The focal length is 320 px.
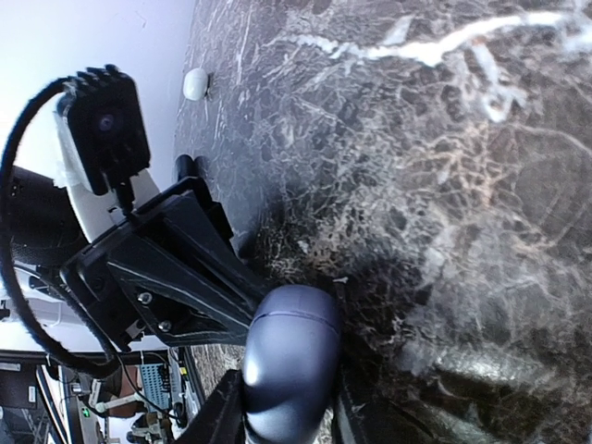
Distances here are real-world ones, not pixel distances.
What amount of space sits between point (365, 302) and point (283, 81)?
4.65 inches

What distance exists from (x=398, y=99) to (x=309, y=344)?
74mm

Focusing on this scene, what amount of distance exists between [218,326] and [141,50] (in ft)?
2.38

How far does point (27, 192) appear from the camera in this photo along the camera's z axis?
0.16m

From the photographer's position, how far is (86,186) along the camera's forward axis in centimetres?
12.5

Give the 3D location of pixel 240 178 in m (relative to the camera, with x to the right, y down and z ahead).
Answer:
(-0.031, -0.030, 0.212)

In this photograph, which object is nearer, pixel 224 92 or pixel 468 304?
pixel 468 304

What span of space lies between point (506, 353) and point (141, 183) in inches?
7.13

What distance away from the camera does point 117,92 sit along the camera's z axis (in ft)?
0.36

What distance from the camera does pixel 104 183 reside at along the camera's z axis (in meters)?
0.12

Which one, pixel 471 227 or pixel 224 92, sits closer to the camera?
pixel 471 227

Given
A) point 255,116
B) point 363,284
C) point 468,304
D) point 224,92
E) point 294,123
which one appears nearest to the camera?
point 468,304

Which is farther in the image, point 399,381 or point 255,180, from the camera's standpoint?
point 255,180

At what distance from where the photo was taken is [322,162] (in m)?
0.12

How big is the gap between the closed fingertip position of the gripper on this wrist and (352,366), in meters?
0.02

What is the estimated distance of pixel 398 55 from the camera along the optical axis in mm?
82

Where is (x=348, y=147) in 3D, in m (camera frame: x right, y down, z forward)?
(0.021, -0.026, 0.106)

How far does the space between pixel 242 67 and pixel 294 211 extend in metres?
0.14

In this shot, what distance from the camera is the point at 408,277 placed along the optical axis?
8.1 centimetres

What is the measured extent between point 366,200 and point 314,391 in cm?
5.9

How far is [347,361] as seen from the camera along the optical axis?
0.10 meters

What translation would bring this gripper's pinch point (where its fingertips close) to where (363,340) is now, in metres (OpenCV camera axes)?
(0.025, -0.013, 0.003)

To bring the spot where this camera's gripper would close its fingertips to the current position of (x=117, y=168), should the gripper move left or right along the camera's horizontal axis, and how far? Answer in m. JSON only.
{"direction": "left", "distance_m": 0.076}

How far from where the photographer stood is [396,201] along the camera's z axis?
8.6cm

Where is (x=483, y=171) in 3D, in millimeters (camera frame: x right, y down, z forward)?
(43, -11, 61)

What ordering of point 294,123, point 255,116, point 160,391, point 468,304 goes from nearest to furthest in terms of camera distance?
point 468,304, point 294,123, point 255,116, point 160,391

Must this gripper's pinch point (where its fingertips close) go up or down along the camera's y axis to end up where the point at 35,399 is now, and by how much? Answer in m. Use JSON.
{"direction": "down", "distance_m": 0.511}
